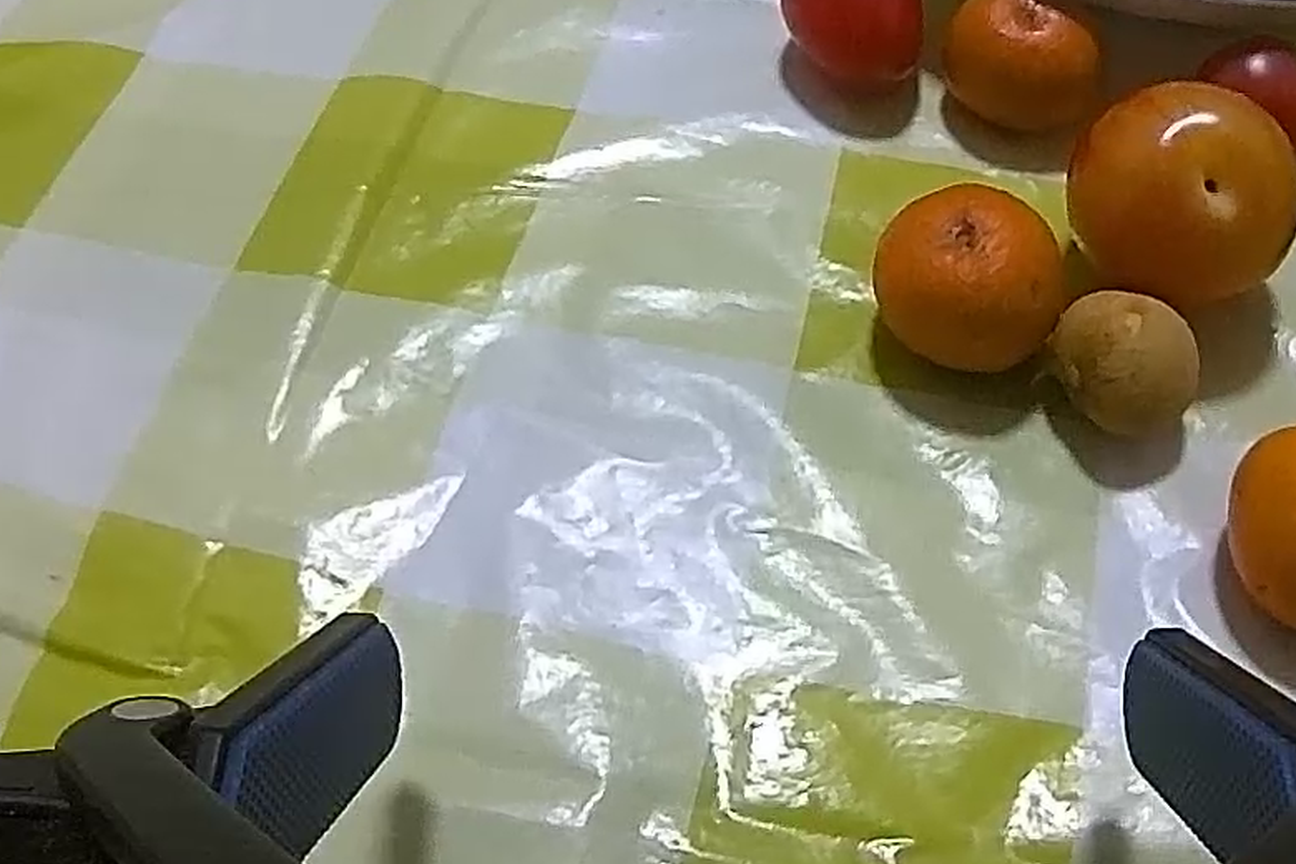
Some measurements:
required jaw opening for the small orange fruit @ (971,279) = 3.3 cm
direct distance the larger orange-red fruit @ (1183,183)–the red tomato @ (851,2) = 8.4 cm
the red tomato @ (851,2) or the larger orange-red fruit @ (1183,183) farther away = the red tomato
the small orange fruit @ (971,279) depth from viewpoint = 20.6 cm
